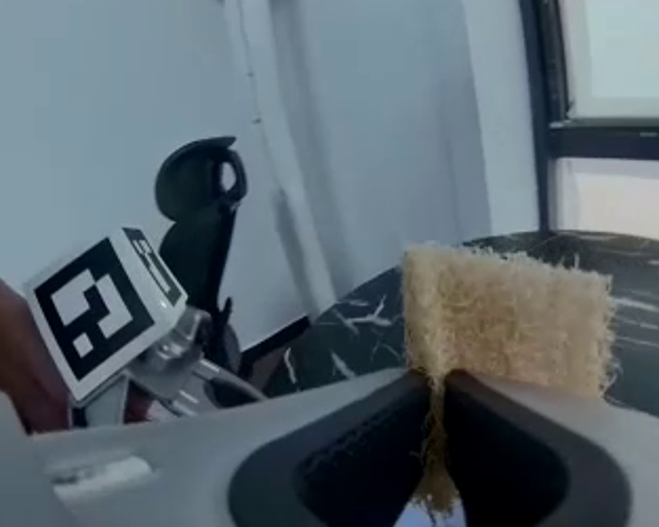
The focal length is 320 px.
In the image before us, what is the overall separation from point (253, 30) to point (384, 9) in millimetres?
440

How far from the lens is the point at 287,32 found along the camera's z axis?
3.572ft

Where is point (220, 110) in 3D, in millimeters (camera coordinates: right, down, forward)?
(-478, -599, 1258)

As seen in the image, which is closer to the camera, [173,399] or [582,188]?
[173,399]

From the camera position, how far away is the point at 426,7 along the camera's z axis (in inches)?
21.40

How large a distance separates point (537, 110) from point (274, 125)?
2.635 feet

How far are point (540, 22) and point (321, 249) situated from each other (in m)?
1.003

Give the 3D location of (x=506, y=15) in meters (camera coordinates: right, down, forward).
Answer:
(0.380, -0.586, 0.526)

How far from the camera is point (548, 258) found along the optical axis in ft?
1.671

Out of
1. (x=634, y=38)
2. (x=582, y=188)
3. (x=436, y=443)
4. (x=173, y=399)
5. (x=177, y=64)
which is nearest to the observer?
(x=436, y=443)

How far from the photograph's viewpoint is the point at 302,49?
1053 mm

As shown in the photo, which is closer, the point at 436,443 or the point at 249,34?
the point at 436,443

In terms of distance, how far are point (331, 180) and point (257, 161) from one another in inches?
11.38

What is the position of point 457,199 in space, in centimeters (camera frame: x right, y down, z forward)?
(30.5, -15.3, 71.2)

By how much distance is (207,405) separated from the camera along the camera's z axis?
0.587ft

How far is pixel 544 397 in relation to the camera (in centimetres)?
7.6

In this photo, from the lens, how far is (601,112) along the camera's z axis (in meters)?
0.571

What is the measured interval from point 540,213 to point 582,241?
28.7 centimetres

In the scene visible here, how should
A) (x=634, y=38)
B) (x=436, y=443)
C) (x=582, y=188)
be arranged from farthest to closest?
(x=582, y=188) > (x=634, y=38) > (x=436, y=443)

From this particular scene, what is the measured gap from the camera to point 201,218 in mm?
707

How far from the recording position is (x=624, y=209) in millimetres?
614

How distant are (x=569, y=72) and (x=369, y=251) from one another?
3.001ft

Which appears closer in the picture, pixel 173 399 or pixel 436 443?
pixel 436 443
